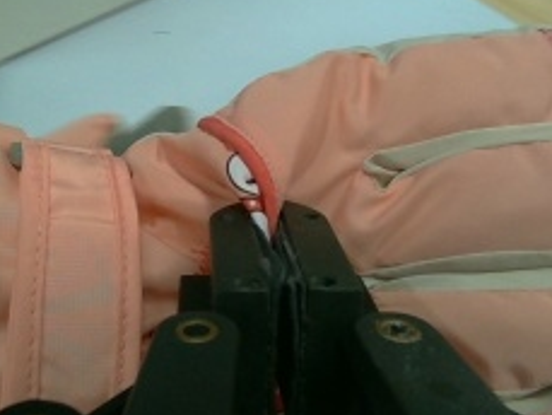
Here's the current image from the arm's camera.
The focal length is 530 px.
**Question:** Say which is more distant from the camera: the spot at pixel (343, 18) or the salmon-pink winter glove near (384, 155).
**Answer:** spot at pixel (343, 18)

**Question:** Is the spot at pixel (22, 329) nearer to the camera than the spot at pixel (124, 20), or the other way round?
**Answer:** spot at pixel (22, 329)

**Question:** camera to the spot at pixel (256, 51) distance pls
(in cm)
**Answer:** 31.9

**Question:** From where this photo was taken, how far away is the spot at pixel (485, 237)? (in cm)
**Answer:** 11.8

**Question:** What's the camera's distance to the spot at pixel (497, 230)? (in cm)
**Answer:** 11.8

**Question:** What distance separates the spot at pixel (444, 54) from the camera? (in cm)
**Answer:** 15.1

